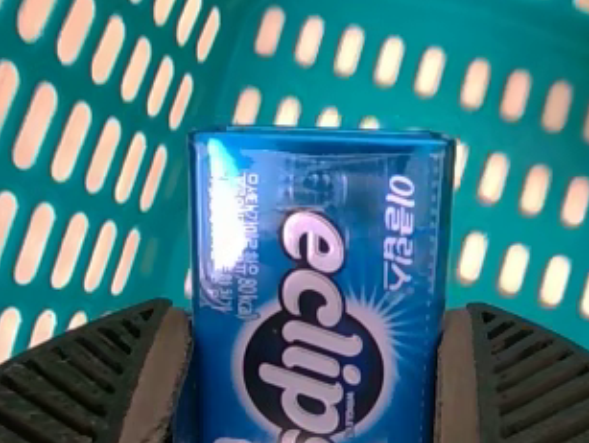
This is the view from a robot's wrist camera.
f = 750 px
<question>The surface at (286, 146) and the blue box located at (319, 363): distance? Answer in meters. No need to be exact. Leave out the unit.</question>
<answer>0.03</answer>
<question>The surface at (37, 252) and the surface at (503, 440): distance? Answer in meters. No need to be exact. Leave out the unit.</question>
<answer>0.19</answer>
<question>The surface at (35, 135) and the surface at (388, 22): distance? Answer in meters. No need to be exact. Leave out the unit.</question>
<answer>0.16</answer>
<question>The surface at (304, 432) and the surface at (423, 79): distance? Answer in meters. No need to be exact. Leave out the unit.</question>
<answer>0.23</answer>
<question>How much extra depth does the surface at (35, 135) have over the blue box located at (319, 363)? Answer in meters. No need to be exact. Leave out the unit.</question>
<answer>0.12</answer>
<question>Which is farther away in this picture, the surface at (388, 22) or the surface at (304, 432)?</question>
<answer>surface at (388, 22)</answer>
